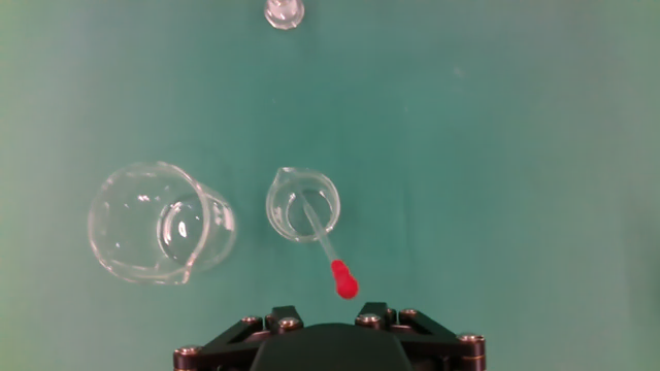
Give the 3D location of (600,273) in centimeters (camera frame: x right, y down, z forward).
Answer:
(24.2, 7.4, 42.5)

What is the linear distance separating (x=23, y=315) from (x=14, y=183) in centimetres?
12.5

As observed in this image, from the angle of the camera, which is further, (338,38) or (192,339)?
(338,38)

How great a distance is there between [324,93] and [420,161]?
11.4 cm

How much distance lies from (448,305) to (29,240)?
394mm

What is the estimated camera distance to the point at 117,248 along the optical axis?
0.433 metres

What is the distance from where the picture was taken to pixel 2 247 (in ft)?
1.435

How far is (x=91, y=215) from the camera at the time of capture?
44.0 cm

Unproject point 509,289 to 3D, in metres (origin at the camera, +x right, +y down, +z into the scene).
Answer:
(0.160, 0.088, 0.424)

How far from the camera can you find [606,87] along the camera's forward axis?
1.471 feet

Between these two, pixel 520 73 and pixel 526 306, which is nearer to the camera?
pixel 526 306

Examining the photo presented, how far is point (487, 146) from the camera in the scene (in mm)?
443

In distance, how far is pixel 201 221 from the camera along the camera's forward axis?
43.6 centimetres

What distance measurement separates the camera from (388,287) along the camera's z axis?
1.398 feet

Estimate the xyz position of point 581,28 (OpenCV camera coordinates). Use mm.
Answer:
(242, -160, 457)

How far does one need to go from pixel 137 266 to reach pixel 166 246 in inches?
1.24

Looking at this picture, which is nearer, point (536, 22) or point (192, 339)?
point (192, 339)

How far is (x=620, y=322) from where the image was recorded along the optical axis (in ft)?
1.374

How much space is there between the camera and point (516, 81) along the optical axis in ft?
1.480

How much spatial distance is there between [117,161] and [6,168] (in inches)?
4.24

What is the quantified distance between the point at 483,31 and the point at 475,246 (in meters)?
0.211
